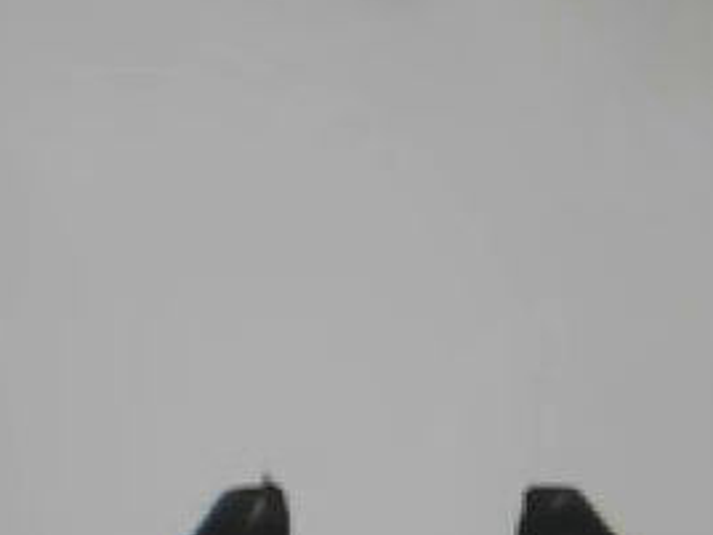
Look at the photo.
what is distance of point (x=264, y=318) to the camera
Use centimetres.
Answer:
around 42.5 centimetres
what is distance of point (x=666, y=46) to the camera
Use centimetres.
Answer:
around 49.1 centimetres
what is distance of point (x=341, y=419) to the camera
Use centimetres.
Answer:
around 39.9 centimetres
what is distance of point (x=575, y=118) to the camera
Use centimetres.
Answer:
around 47.0 centimetres
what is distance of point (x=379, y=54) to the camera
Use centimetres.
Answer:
around 49.9 centimetres
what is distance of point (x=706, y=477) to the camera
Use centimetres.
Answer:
around 37.7 centimetres
